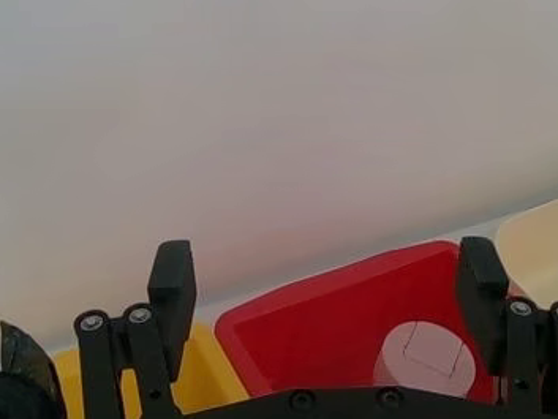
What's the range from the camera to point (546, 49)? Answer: 474 millimeters.
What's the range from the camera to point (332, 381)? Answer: 406 millimeters.
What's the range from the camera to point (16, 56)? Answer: 300 millimeters.
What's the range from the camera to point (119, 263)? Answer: 408 millimeters.
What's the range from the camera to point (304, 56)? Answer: 375 millimeters.
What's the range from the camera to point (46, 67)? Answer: 310 millimeters.
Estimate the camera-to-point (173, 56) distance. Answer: 336 millimeters.
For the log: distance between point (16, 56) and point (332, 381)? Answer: 265 millimeters.
